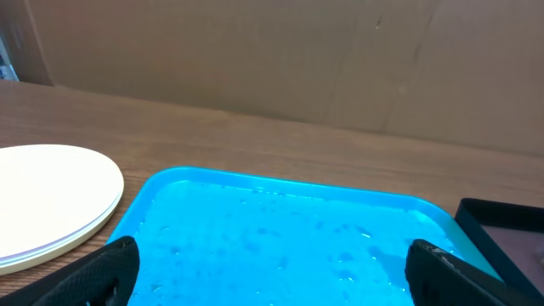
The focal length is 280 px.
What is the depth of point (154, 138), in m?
0.462
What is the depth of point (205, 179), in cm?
37.5
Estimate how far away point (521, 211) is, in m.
0.387
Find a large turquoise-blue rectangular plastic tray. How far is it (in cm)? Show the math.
Position in the image: (252, 240)
Opposite edges: (111, 236), (466, 236)
Size in pixels = 466 - 111 = 355 px
True size ≈ 40.9 cm
Depth = focal length * true size / size in pixels = 280 * 40.9 / 355 = 32.3 cm
